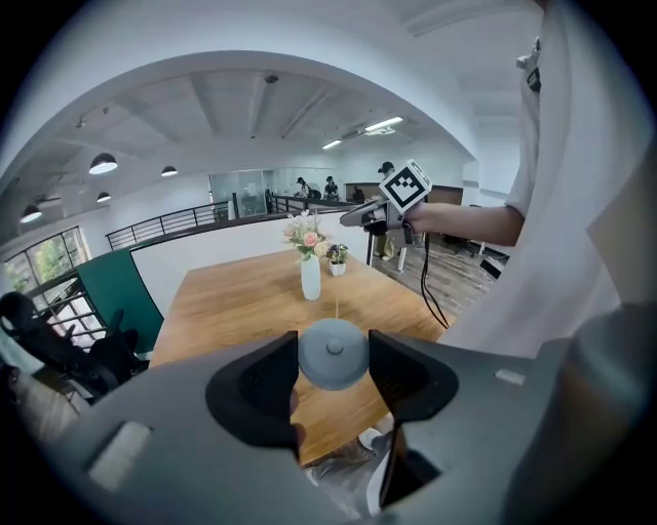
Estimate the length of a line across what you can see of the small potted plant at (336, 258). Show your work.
True size ≈ 14.6 cm
Edges: (336, 244), (336, 275)
Size in the image = 275 − 244 = 31 px
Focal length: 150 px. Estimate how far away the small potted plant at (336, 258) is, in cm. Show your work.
Depth = focal length × true size / size in the image = 150 × 14.6 / 31 = 70.6 cm
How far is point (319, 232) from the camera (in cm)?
48.6
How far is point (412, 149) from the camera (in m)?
3.943
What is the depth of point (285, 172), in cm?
516.9
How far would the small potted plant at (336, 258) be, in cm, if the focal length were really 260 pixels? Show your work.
Depth = focal length × true size / size in the image = 260 × 14.6 / 31 = 122.5 cm
